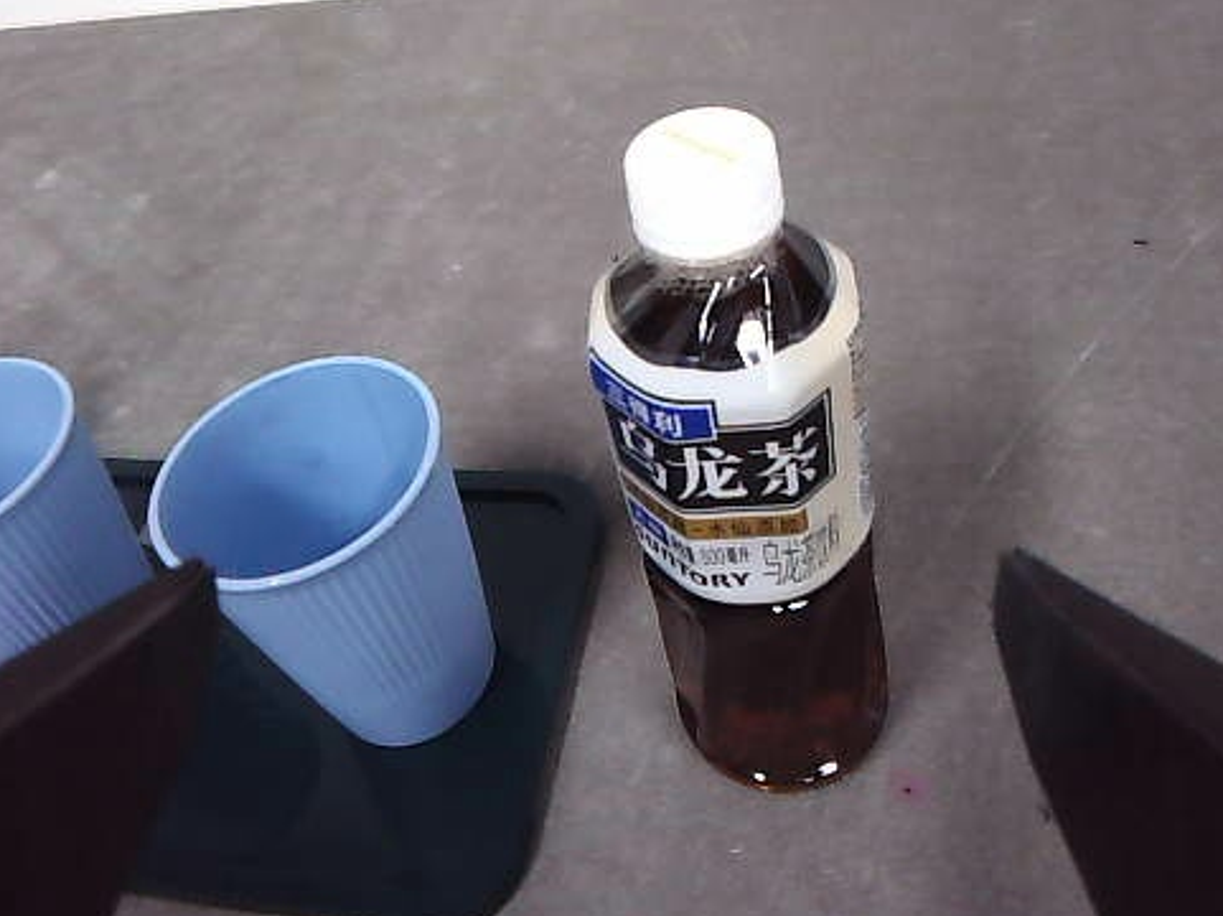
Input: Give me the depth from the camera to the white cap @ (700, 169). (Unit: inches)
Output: I'd say 8.5in.
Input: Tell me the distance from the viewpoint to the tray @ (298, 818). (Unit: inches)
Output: Around 13.8in.
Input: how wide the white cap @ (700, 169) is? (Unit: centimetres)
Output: Approximately 2.8cm.
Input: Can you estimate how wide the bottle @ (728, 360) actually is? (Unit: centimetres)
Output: It's about 5.4cm across.
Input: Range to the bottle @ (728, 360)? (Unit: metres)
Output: The depth is 0.224m.
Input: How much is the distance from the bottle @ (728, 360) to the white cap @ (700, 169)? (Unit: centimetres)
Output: Just about 3.8cm.
